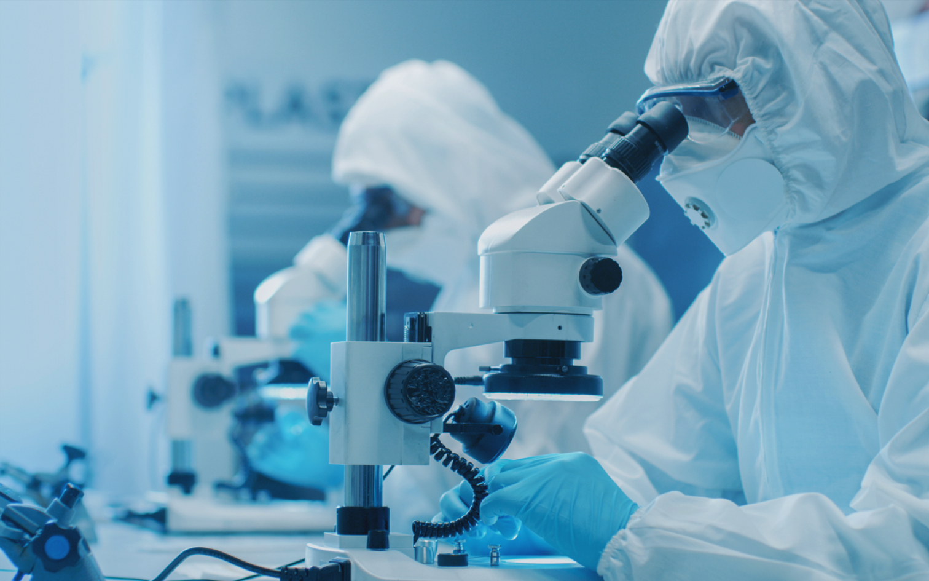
Q1. What's the range from the camera to the blue latex glove near (558, 502) in m? A rough figure will do. Number only.
A1. 1.00

Q2. What's the range from the camera to the white microscope near (536, 342) in m? A rough figure will do. Number only.
A2. 0.98

Q3. What's the range from the camera to point (827, 6) in m? A rough figure will do. Number only.
A3. 1.09

